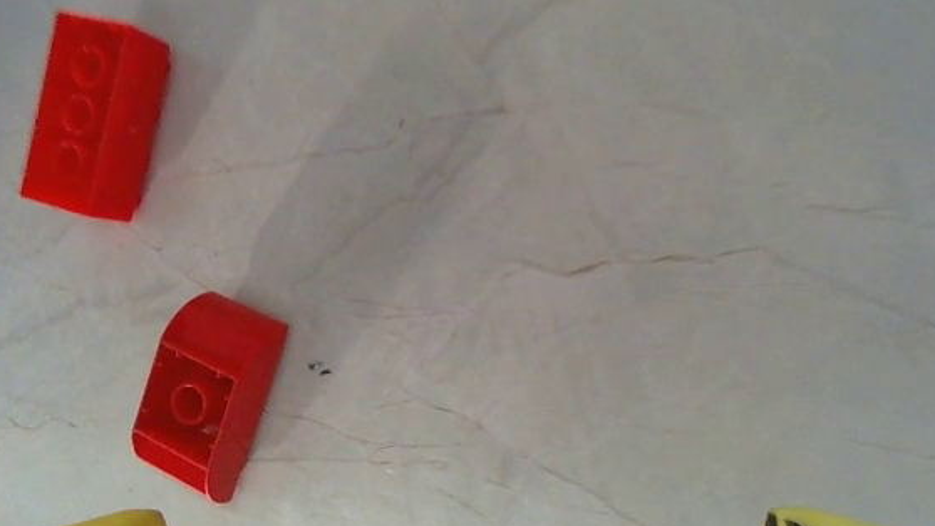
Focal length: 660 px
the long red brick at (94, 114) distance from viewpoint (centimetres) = 21.5
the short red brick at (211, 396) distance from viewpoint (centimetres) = 20.2
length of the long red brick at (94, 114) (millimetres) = 64
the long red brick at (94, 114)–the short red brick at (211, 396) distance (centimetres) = 10.1
